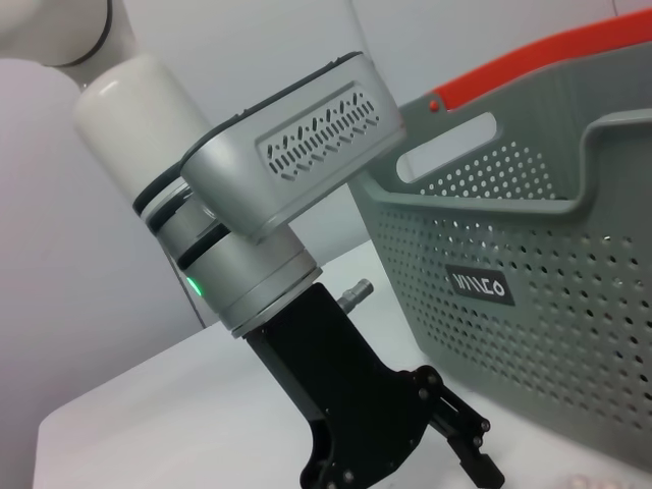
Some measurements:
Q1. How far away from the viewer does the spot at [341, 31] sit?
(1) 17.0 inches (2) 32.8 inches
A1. 2

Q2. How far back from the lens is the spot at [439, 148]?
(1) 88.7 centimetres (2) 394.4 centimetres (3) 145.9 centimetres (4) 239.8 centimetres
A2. 1

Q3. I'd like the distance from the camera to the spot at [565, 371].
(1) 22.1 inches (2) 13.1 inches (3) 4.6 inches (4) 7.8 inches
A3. 2

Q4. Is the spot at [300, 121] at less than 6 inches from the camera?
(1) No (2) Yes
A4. 1

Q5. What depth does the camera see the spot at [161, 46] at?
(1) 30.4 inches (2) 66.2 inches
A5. 1

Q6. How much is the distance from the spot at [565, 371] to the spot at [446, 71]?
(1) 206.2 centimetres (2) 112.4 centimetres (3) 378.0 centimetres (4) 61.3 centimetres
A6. 4

